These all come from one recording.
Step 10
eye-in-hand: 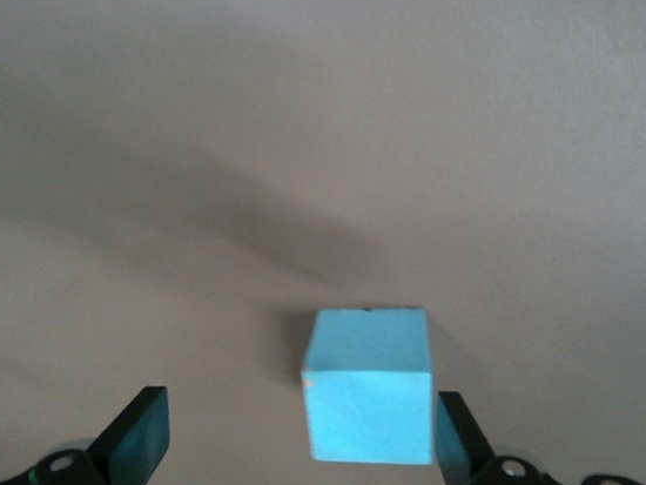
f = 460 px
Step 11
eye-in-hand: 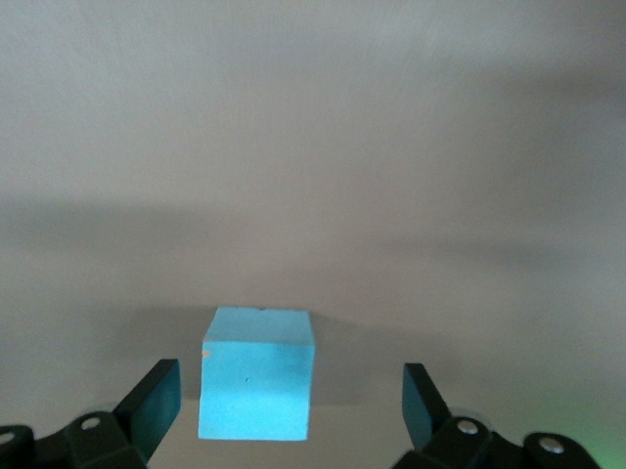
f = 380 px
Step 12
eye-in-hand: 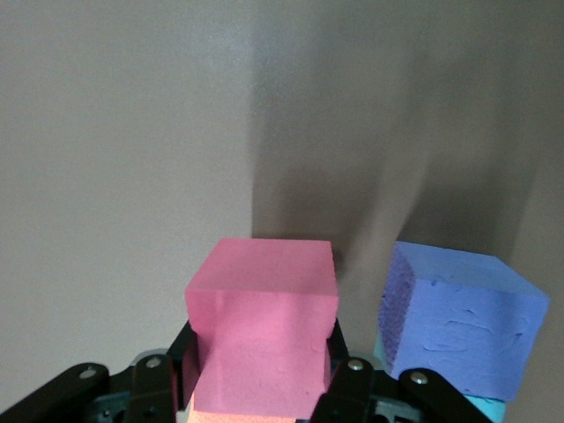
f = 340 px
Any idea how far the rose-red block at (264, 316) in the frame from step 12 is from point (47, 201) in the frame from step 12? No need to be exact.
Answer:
18 cm
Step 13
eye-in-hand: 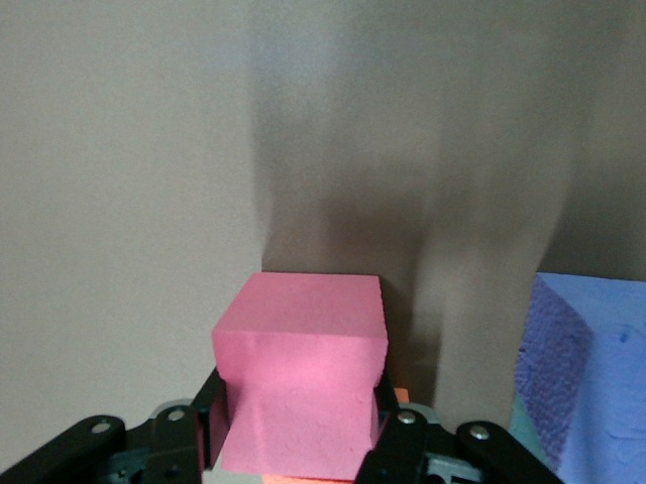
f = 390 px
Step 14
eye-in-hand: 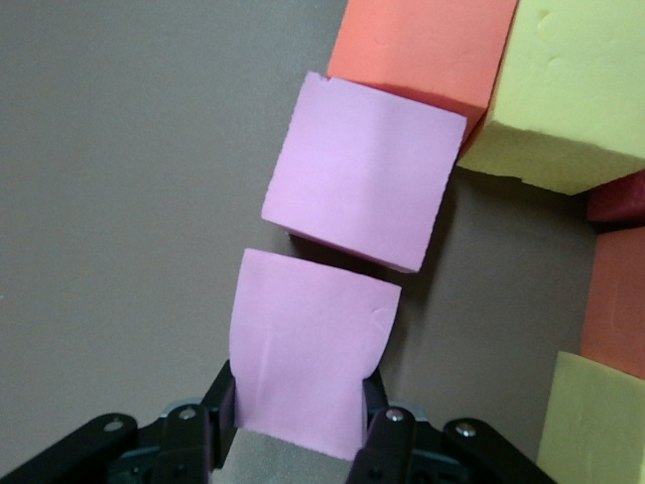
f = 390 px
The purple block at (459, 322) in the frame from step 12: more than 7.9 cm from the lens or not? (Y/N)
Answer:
Y
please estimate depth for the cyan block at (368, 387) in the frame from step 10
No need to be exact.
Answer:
21 cm
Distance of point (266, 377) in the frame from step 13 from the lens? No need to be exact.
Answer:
13 cm
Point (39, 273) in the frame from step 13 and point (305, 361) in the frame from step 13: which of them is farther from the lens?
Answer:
Point (39, 273) in the frame from step 13
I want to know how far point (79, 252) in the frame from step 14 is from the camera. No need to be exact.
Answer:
22 cm
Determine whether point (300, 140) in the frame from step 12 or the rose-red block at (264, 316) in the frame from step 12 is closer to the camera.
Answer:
The rose-red block at (264, 316) in the frame from step 12
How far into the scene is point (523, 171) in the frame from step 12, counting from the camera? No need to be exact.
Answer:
20 cm
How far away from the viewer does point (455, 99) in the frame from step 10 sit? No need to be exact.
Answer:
21 cm
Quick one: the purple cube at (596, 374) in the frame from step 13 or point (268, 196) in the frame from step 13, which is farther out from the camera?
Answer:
Point (268, 196) in the frame from step 13
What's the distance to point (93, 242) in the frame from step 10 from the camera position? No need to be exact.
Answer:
28 cm
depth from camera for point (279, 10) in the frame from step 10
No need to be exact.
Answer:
21 cm
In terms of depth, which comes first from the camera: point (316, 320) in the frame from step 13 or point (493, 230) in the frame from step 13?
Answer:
Point (316, 320) in the frame from step 13
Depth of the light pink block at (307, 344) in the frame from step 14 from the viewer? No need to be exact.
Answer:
14 cm
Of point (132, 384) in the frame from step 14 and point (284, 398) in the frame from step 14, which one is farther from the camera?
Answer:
Point (132, 384) in the frame from step 14
